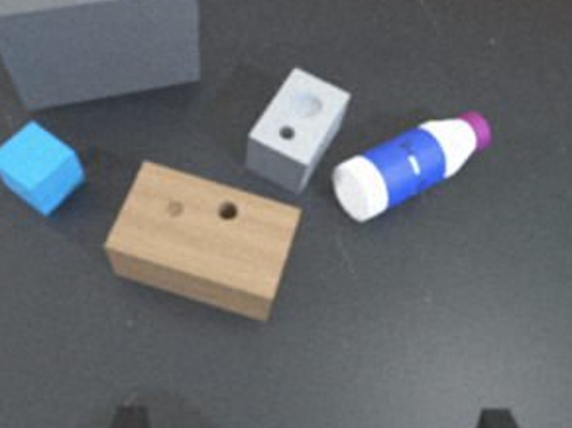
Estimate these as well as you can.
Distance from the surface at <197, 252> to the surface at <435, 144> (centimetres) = 18.6
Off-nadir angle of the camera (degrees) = 28
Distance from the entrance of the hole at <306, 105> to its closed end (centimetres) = 0.7
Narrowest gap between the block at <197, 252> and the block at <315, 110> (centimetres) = 3.8
